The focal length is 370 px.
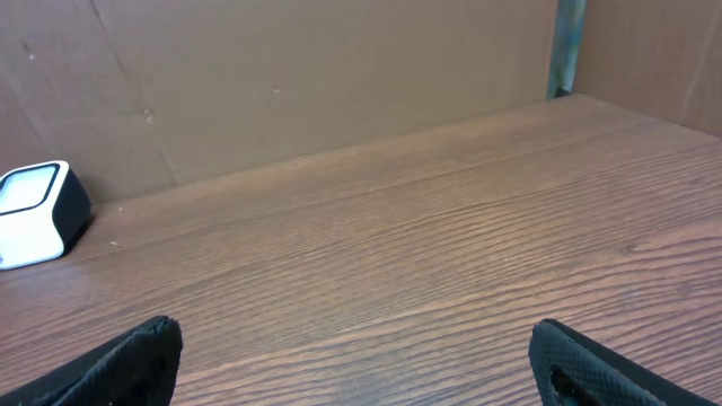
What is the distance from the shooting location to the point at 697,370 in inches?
9.06

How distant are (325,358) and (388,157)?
1.142 ft

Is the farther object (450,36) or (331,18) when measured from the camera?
(450,36)

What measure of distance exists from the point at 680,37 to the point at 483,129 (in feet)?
0.889

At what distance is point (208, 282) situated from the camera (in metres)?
0.374

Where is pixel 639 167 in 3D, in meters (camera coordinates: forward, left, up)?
(0.438, -0.340, 0.041)

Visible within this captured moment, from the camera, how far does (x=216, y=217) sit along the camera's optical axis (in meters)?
0.489

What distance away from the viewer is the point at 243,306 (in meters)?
0.338

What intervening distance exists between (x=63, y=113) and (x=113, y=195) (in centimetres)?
13.7

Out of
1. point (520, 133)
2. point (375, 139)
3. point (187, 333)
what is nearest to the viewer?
point (187, 333)

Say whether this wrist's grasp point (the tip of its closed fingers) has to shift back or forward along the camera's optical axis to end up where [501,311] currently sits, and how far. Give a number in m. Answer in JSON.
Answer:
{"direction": "forward", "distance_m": 0.195}

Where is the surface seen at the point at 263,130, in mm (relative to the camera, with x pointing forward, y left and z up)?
(583, 150, 114)

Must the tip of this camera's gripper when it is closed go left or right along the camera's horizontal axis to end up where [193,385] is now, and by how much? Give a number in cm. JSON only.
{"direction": "left", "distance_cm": 12.4}

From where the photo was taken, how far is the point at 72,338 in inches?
13.15

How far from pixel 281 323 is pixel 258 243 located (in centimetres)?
13.1

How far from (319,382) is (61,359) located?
0.238 meters

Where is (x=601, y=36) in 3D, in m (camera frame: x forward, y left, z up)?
(0.589, -0.397, 0.268)

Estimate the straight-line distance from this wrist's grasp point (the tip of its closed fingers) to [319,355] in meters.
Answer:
0.206

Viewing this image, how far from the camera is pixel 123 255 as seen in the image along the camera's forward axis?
0.442 meters

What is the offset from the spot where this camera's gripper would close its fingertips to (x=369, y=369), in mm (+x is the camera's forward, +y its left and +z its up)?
(170, -9, -87)

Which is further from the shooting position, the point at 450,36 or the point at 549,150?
the point at 450,36

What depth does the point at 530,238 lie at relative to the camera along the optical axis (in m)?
0.358

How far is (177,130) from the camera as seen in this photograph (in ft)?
1.823

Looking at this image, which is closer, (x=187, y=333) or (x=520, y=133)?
(x=187, y=333)

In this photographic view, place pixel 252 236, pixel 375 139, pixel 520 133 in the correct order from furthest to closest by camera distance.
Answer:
pixel 375 139 > pixel 520 133 > pixel 252 236

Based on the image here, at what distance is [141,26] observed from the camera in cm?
48.2

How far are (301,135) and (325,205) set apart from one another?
0.181 meters
